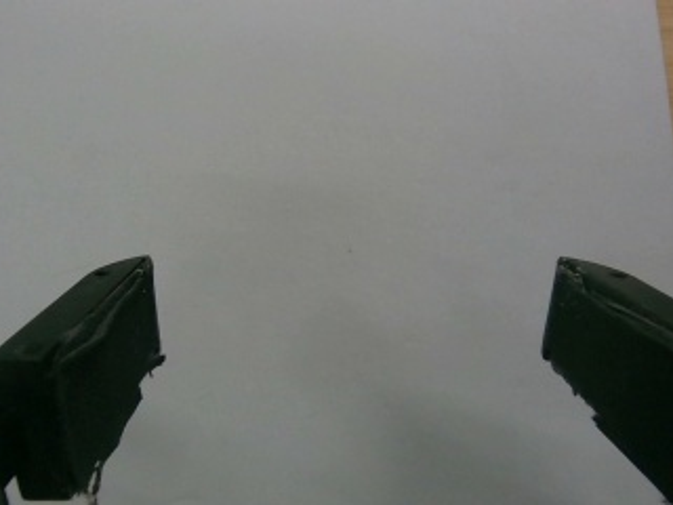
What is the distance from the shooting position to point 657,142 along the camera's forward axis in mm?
206

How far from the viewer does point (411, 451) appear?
138 millimetres

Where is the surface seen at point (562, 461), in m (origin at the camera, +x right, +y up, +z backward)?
(0.067, -0.062, -0.138)

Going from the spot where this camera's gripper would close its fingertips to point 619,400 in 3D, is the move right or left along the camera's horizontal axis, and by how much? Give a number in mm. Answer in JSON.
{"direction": "right", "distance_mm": 45}

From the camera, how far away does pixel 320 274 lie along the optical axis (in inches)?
6.63

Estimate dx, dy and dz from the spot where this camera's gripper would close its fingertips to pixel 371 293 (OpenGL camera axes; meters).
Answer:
(0.010, -0.008, -0.053)

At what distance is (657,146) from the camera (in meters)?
0.205

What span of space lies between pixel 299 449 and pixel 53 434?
3.48 inches

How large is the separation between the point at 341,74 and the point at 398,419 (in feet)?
0.535

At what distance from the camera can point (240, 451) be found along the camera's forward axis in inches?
5.33

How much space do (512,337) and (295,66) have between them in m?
0.163

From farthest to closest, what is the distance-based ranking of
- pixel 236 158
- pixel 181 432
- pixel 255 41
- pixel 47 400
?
pixel 255 41, pixel 236 158, pixel 181 432, pixel 47 400

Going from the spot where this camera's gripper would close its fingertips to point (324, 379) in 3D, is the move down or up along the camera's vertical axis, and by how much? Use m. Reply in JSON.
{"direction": "down", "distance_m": 0.035}

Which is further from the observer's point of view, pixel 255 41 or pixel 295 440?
pixel 255 41

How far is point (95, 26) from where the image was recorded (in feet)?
0.824

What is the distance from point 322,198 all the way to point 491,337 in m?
0.082

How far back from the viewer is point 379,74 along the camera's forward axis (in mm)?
226

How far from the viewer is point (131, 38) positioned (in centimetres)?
24.3

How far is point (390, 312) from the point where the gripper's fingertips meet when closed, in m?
0.054

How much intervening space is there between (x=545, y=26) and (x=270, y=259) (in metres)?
0.198

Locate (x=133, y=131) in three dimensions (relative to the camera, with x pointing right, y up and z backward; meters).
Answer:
(-0.094, 0.056, -0.206)

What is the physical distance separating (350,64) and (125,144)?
116 mm

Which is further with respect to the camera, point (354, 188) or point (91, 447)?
point (354, 188)

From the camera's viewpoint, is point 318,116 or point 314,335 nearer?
point 314,335

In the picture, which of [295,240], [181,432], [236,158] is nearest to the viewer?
[181,432]

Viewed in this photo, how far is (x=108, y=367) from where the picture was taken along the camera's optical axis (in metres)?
0.070

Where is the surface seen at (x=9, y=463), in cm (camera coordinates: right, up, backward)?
(-4.5, -2.9, -5.9)
